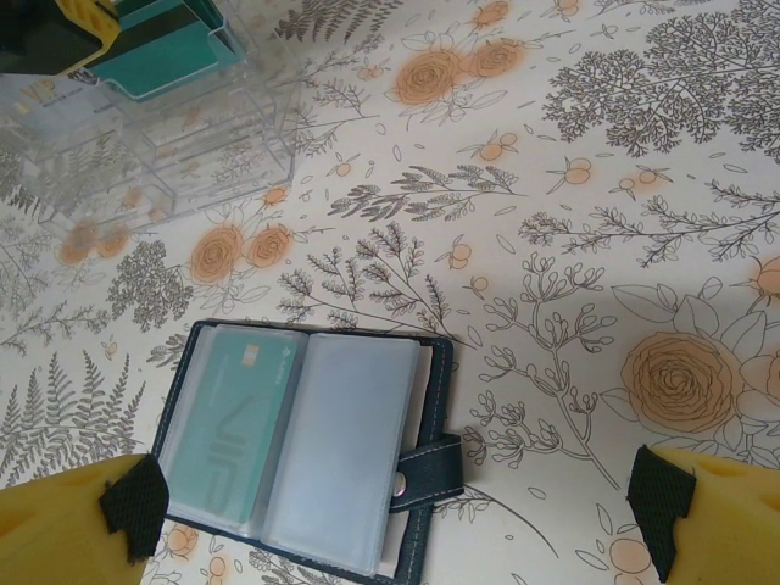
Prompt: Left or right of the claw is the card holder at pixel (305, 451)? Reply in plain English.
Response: Going by the photo, left.

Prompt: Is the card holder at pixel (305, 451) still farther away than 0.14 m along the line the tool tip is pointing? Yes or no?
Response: No

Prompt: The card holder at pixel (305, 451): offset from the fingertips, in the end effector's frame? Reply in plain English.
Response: Go 0.040 m left, 0.082 m down and 0.092 m forward.

